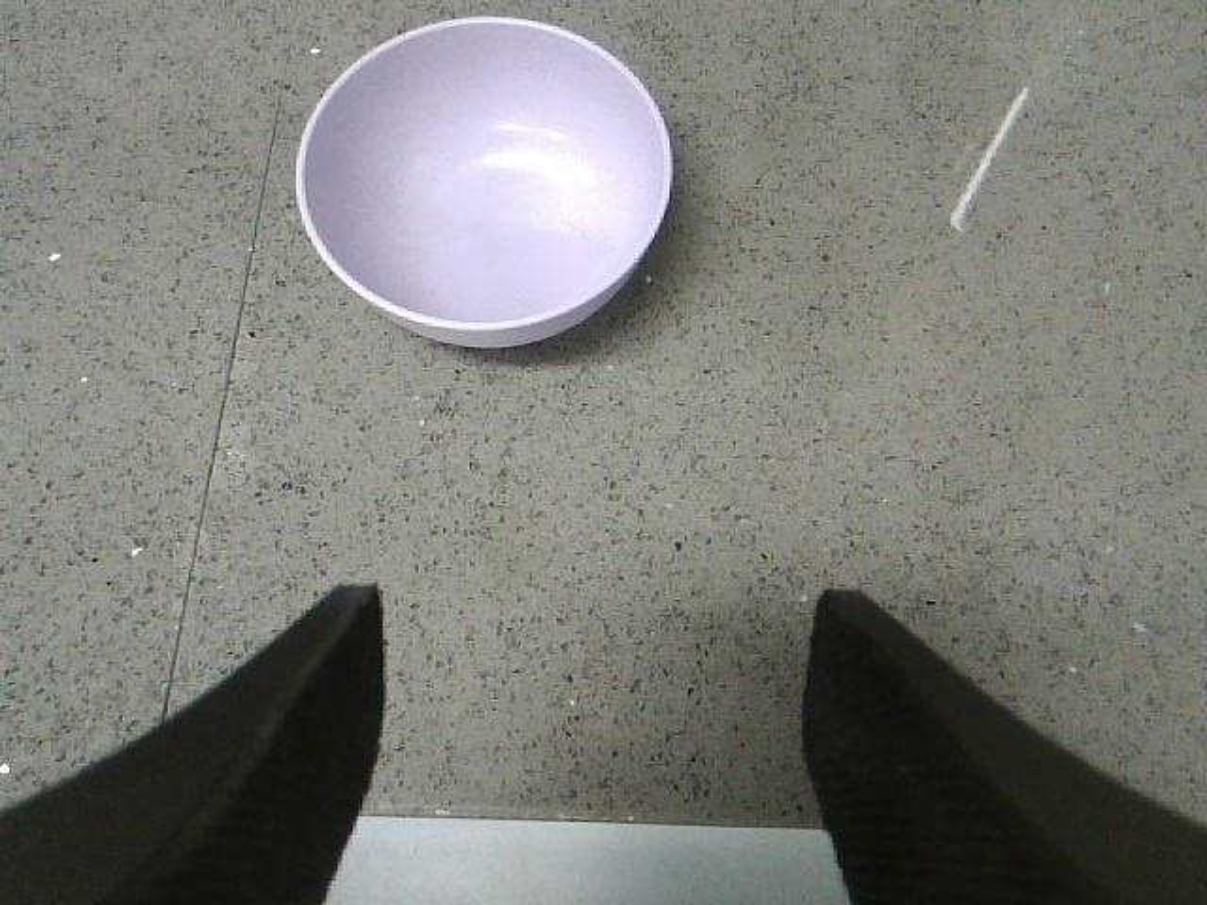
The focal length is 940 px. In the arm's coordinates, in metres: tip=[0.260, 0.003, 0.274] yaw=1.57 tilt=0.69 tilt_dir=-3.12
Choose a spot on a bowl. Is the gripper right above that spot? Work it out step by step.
Bowl: pixel (483, 161)
Where the gripper would land: (599, 705)
Gap right in the image ≈ -0.050 m
Gap up in the image ≈ 0.212 m
Image right, in the arm's axes = (cos(yaw), sin(yaw)) = (cos(1.57), sin(1.57)) = (0.001, 1.000)
Image up, in the arm's axes = (-sin(yaw), cos(yaw)) = (-1.000, 0.001)
Move = gap right × image right + gap up × image up = -0.050 × (0.001, 1.000) + 0.212 × (-1.000, 0.001) = (-0.212, -0.050) m
New position = tip + move = (0.260, 0.003) + (-0.212, -0.050) = (0.048, -0.047) m
Length of the move = √((-0.212)² + (-0.050)²) = 0.218 m
Lined up (within 0.02 m)? 0.218 ≥ 0.02, so no
